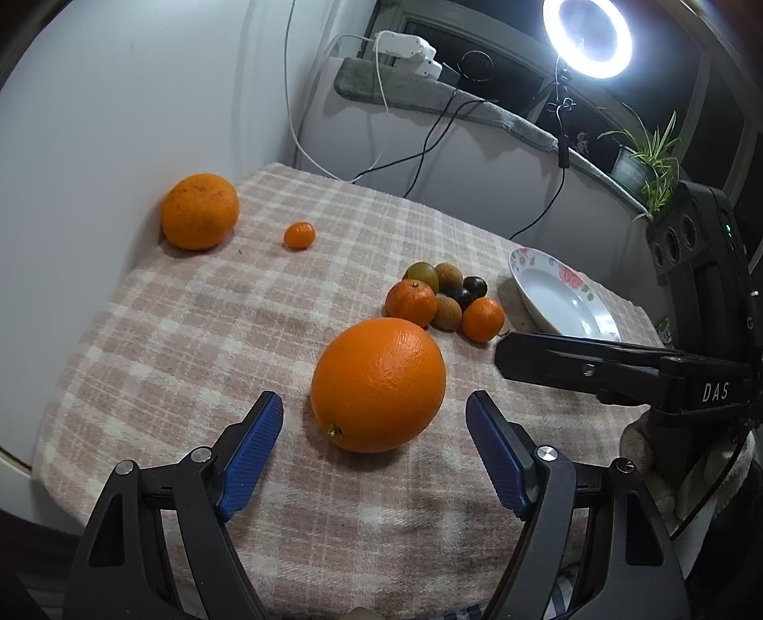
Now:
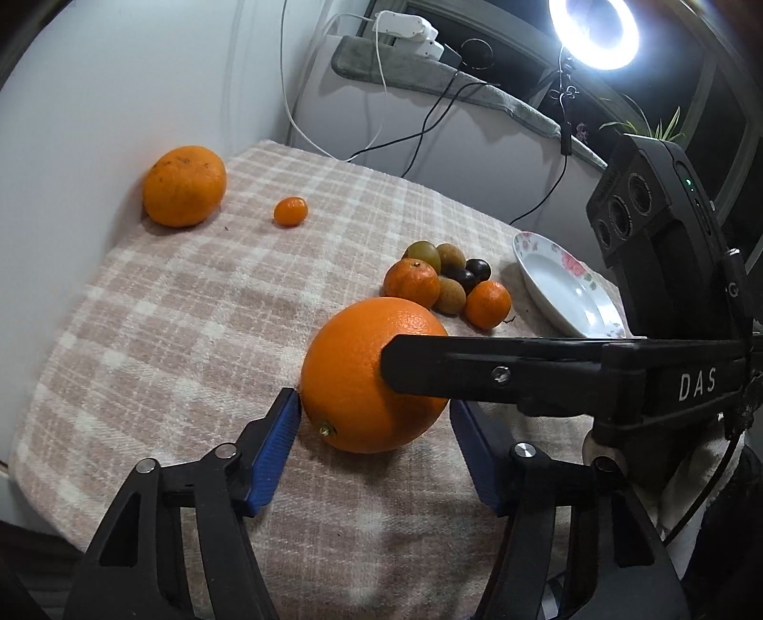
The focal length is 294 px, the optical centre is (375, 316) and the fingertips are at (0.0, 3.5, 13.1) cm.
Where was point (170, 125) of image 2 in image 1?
[184, 153]
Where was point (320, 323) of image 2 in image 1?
[327, 339]
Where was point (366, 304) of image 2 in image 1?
[368, 324]
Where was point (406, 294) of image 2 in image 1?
[405, 312]
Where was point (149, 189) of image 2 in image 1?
[168, 215]
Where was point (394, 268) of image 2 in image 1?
[394, 288]
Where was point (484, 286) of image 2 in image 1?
[479, 303]
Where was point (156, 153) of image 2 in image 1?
[172, 179]
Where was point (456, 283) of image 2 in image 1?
[453, 300]
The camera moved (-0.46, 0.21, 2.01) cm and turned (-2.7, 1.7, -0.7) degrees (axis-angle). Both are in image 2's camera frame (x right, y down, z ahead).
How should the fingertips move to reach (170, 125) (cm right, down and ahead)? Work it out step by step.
Same point in image 1: (184, 153)
Lens distortion: too large to triangulate
Estimated depth ≈ 16.3 cm
Right of the camera ≈ -17.5 cm
Down from the camera ≈ -16.4 cm
Offset = (right, down, depth) - fingertips = (-17.5, -16.4, 16.3) - (0.0, 3.5, 13.1) = (-17.5, -19.9, 3.2) cm
Between the fingers? no
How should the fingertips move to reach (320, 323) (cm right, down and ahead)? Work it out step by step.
Same point in image 1: (327, 339)
Lens distortion: small
With the camera's turn undone = (327, 339) rotated by (2.7, -1.7, 0.7) degrees = (318, 325)
Parallax in x = 318 - 320 = -2 px, too small to triangulate
Estimated depth ≈ 17.2 cm
Right of the camera = (x - centre x) * depth / focal length = (320 - 375) * 17.2 / 294 = -3.2 cm
Down from the camera = (y - centre y) * depth / focal length = (323 - 316) * 17.2 / 294 = 0.4 cm
Offset = (right, down, depth) - fingertips = (-3.2, 0.4, 17.2) - (0.0, 3.5, 13.1) = (-3.2, -3.1, 4.1) cm
Between the fingers? no
